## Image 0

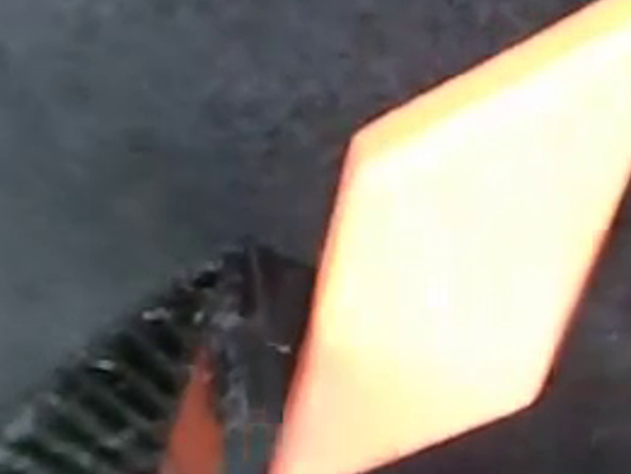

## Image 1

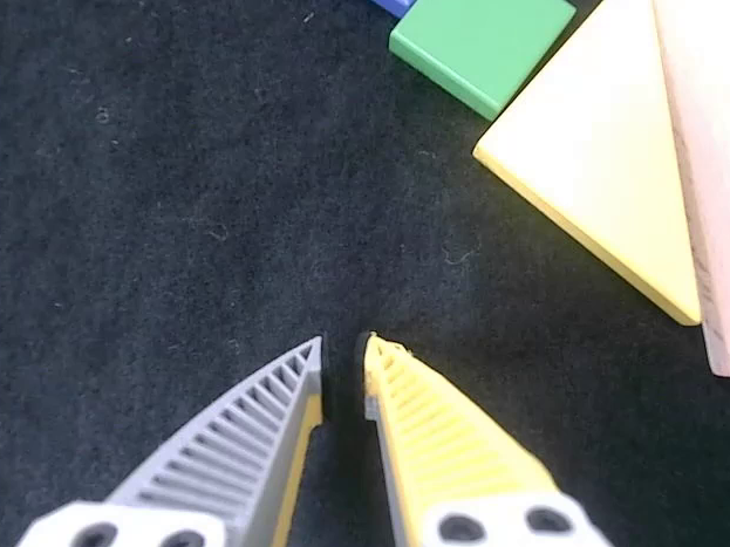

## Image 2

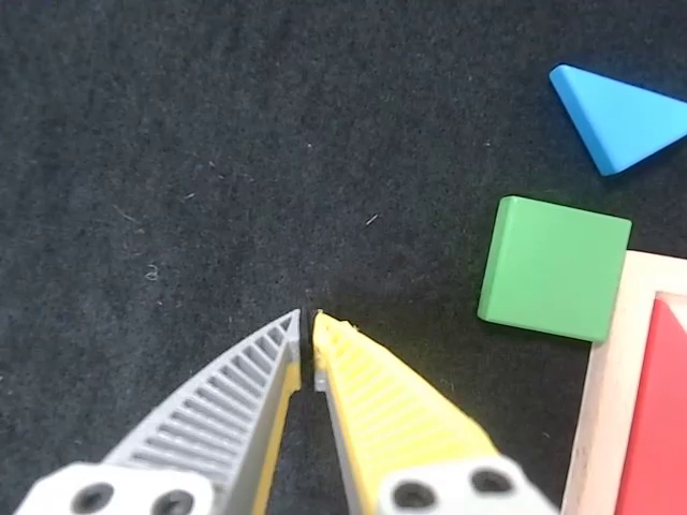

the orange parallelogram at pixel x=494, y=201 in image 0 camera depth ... 10.3 cm
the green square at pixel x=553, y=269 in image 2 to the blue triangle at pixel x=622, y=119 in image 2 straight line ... 4.7 cm
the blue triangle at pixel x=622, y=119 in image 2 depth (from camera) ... 13.8 cm
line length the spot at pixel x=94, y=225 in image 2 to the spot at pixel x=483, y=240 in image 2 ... 11.3 cm
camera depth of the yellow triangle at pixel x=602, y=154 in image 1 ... 13.4 cm
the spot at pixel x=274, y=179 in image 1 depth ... 14.5 cm
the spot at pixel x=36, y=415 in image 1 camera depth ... 14.1 cm
